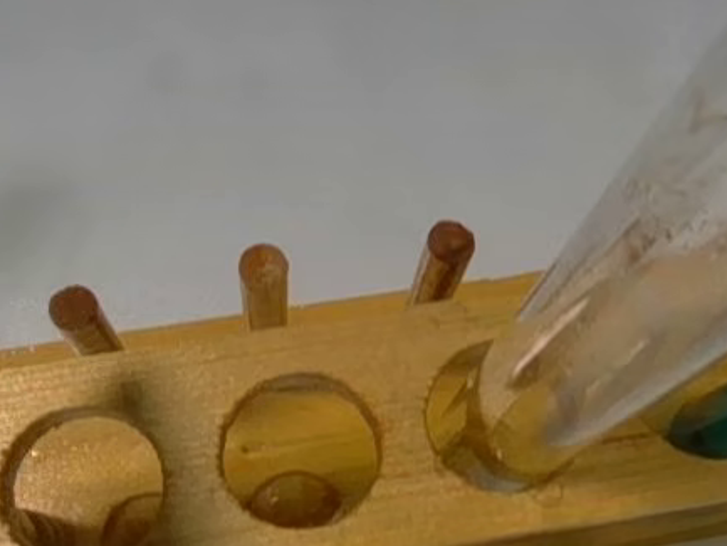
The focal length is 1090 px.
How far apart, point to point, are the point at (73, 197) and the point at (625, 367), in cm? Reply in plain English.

The segment joining the point at (73, 197) and the point at (625, 367) has a length of 18.2 centimeters.

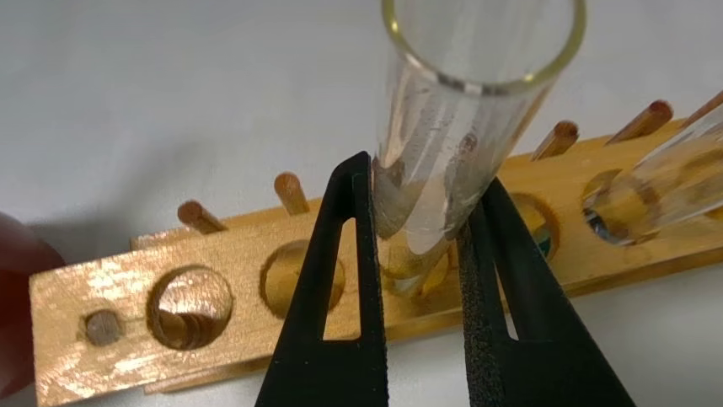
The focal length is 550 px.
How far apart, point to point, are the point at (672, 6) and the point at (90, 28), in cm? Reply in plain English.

The segment joining the point at (672, 6) and the point at (90, 28) has a length of 30.2 centimeters.

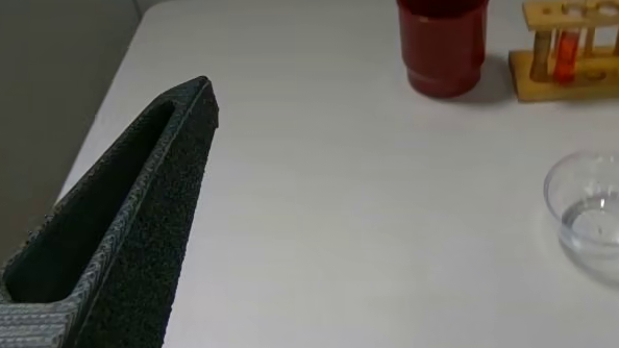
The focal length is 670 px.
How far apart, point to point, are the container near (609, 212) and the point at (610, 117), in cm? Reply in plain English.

The segment joining the container near (609, 212) and the point at (610, 117) has a length of 11.1 centimeters.

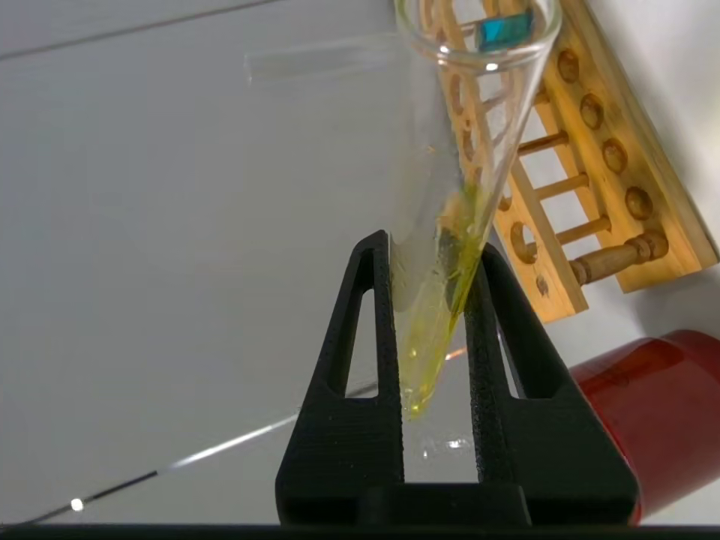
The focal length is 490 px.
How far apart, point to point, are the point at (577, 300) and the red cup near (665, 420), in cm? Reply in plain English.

The segment joining the point at (577, 300) and the red cup near (665, 420) has a length of 7.2 centimeters.

